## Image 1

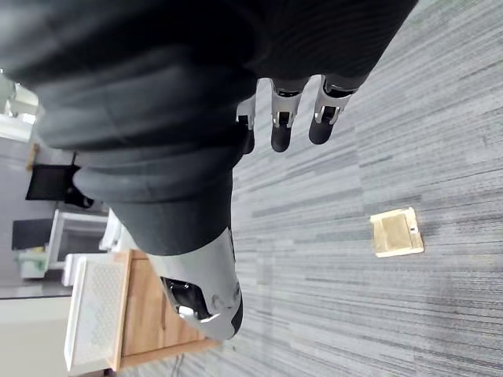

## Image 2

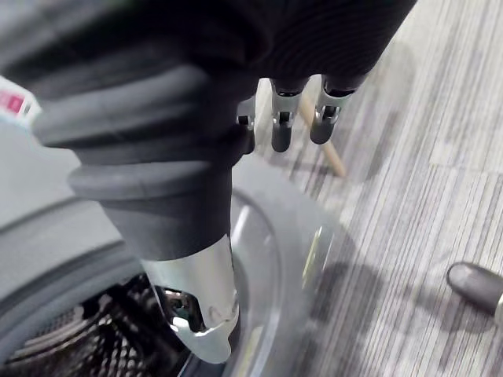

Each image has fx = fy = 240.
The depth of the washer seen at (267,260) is 361 millimetres.
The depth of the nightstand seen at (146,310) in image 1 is 971 millimetres.
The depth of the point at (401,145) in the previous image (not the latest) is 616 millimetres.
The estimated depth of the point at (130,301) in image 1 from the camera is 942 millimetres.
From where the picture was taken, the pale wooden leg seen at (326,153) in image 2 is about 656 millimetres away.
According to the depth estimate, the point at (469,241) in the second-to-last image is 485 millimetres from the camera.
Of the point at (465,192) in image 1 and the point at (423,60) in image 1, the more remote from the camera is the point at (423,60) in image 1.
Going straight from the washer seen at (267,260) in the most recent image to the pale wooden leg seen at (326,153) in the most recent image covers 413 millimetres.
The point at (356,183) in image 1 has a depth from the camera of 698 millimetres.
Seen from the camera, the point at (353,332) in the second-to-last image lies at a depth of 644 millimetres.
